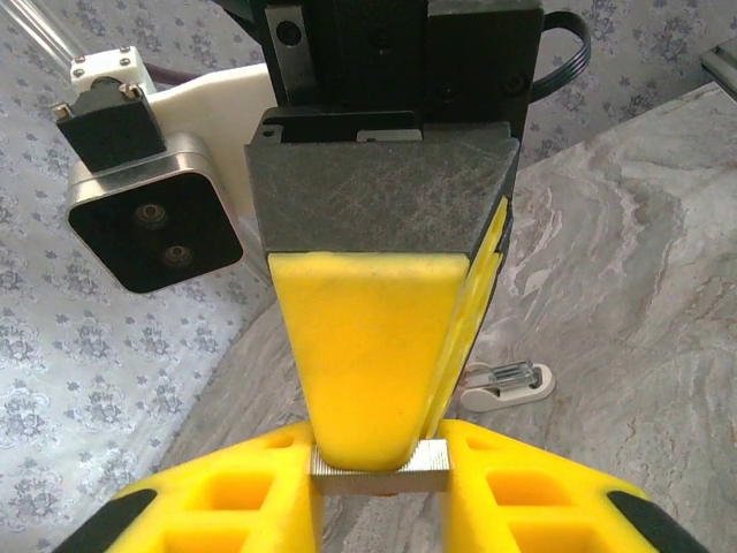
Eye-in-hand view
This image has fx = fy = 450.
Let me know the depth of the staple strip near <381, 482>. Answer in a sentence. In camera coordinates, the staple strip near <381, 482> has a depth of 0.078m.
Let me know the depth of the stapler near <503, 383>. Answer in a sentence. In camera coordinates, the stapler near <503, 383> has a depth of 0.325m.
Let me know the depth of pixel <661, 427>. Answer in a sentence. In camera coordinates, pixel <661, 427> has a depth of 0.255m.
